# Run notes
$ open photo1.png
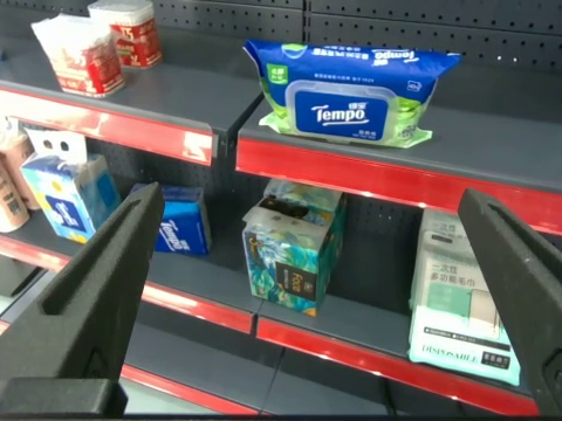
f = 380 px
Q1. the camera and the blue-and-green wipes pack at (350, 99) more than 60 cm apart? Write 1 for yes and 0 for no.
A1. 0

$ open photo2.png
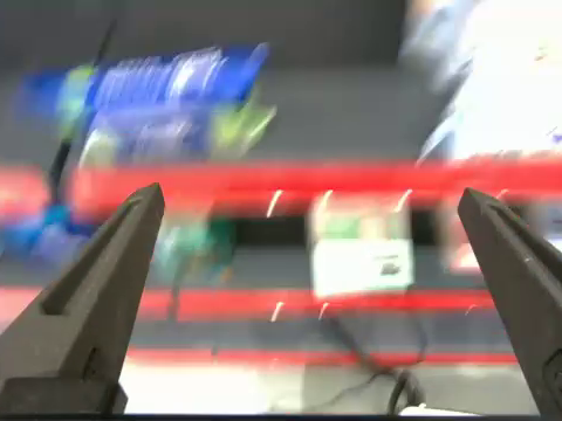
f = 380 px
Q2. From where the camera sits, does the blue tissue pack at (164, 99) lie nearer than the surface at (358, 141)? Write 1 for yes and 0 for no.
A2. 1

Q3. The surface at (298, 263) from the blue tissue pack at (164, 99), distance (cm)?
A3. 46.2 cm

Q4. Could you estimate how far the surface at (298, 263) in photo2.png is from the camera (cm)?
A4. 71.8 cm

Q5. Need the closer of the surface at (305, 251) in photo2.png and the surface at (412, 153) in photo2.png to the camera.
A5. The surface at (412, 153) in photo2.png

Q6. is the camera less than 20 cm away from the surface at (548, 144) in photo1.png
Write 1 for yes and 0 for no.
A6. 0

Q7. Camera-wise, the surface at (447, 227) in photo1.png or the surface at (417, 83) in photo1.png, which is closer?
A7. The surface at (417, 83) in photo1.png

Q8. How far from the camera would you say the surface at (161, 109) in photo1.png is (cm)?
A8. 46.4 cm

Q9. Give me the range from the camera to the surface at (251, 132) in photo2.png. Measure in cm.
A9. 39.4 cm

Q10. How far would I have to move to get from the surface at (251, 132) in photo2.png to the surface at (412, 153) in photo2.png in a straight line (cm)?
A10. 16.0 cm

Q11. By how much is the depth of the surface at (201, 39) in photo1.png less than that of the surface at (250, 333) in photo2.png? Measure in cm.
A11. 33.5 cm

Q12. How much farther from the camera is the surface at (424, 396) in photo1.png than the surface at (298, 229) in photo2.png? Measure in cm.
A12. 14.6 cm

